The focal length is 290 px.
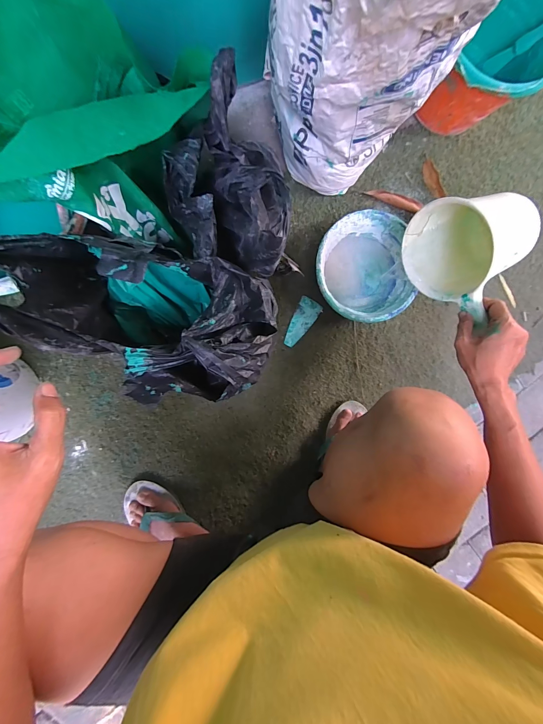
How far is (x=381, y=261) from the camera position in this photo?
600 millimetres

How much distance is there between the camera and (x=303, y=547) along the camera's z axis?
254mm

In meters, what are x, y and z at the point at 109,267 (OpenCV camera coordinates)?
(-0.177, -0.103, 0.317)

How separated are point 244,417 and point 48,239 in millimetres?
415

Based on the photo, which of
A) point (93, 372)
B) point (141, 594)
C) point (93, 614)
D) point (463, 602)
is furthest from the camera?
point (93, 372)

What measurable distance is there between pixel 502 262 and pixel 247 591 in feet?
1.71

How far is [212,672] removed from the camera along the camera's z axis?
0.20 m

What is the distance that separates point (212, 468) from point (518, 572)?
1.632ft

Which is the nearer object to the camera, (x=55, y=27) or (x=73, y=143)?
(x=73, y=143)

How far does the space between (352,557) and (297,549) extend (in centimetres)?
5.1

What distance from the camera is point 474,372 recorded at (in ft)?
1.25

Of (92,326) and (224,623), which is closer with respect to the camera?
(224,623)

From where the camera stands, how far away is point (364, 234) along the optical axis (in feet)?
1.91

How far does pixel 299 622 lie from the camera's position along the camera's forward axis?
211 millimetres

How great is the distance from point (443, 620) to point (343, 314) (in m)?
0.44

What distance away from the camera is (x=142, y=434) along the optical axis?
1.889 ft

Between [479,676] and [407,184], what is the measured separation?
2.374 ft

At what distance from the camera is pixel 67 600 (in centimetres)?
27.6

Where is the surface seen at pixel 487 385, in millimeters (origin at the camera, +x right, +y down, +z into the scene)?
(276, 30, 370)

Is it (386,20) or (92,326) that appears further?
(92,326)

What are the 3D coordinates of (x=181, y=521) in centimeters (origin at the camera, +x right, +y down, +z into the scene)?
(-17.8, 31.5, 57.1)

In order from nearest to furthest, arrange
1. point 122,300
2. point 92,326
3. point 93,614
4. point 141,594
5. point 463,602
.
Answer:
point 463,602 → point 93,614 → point 141,594 → point 92,326 → point 122,300

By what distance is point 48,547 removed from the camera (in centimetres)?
28.8
